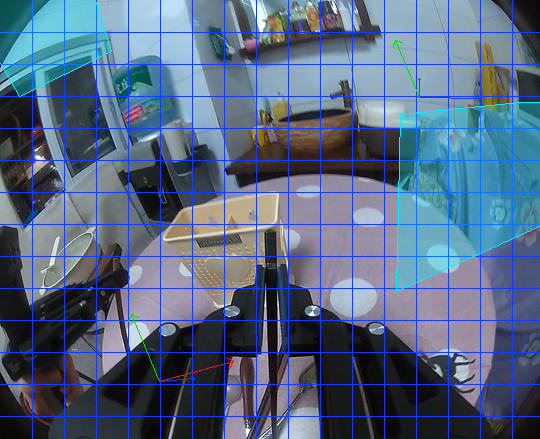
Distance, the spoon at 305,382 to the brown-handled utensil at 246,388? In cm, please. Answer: 7.2
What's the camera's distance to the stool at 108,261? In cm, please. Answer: 46.8
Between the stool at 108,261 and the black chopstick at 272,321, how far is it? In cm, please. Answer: 60.1
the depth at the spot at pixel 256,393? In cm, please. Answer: 18.6
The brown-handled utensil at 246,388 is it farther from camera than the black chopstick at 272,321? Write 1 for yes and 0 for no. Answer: 1
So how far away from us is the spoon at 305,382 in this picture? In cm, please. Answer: 18.8
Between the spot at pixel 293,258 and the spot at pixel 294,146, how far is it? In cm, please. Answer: 56.6
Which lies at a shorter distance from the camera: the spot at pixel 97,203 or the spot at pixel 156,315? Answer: spot at pixel 156,315
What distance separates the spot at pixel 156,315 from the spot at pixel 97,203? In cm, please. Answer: 81.9
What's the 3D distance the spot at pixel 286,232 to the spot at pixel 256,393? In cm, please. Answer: 31.5
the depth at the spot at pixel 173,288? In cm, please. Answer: 36.6
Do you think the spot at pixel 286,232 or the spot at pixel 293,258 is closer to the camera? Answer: spot at pixel 293,258
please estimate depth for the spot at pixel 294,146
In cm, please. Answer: 80.2
